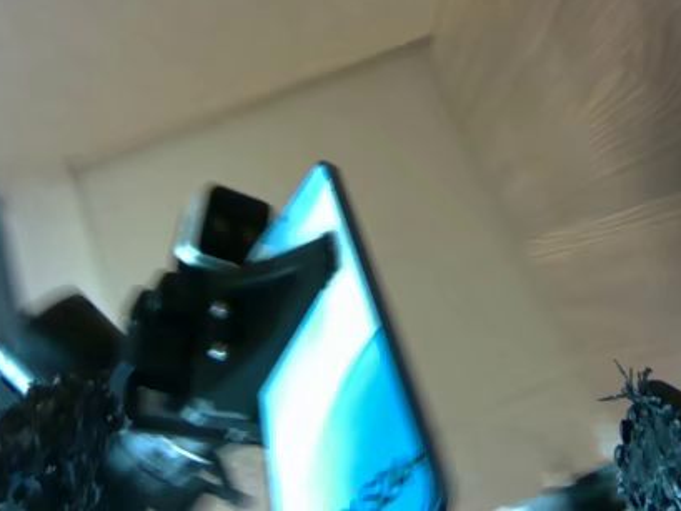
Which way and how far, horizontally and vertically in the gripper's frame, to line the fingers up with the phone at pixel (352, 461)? 0.6 centimetres to the left and 6.6 centimetres down.
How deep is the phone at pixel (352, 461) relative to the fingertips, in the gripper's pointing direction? 4.4 centimetres.
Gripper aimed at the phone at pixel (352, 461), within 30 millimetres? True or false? False.
